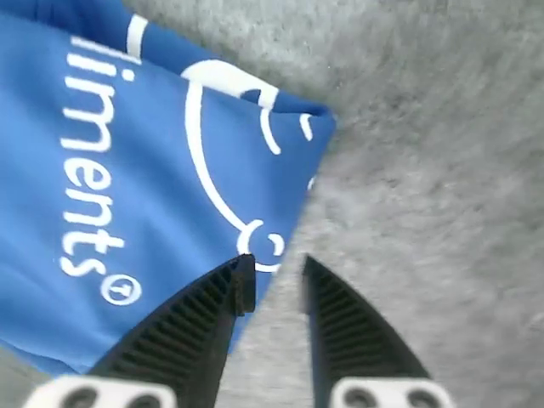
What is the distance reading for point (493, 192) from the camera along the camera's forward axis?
0.519 ft

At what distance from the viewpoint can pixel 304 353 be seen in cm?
19.8

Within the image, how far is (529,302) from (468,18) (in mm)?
131

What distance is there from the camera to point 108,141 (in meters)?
0.13

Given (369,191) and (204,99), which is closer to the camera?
(204,99)

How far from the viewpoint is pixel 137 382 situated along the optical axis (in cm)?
7.7

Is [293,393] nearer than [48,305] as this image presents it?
No

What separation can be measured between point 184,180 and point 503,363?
0.604 ft

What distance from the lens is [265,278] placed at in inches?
6.34

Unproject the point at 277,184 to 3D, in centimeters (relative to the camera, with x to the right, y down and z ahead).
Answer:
(-0.1, -0.8, 14.3)

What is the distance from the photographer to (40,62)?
124 mm

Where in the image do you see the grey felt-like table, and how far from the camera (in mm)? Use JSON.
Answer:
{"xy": [424, 127], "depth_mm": 148}

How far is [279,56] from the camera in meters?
0.14

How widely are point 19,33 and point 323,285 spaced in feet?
0.41

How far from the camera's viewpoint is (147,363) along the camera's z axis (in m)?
0.08

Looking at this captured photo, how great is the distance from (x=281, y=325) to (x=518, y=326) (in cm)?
11.5

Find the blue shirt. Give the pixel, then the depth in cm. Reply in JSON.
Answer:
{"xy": [127, 170], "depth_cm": 13.9}

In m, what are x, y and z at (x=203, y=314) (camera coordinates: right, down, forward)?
(-0.020, 0.029, 0.101)

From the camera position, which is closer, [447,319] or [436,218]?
[436,218]
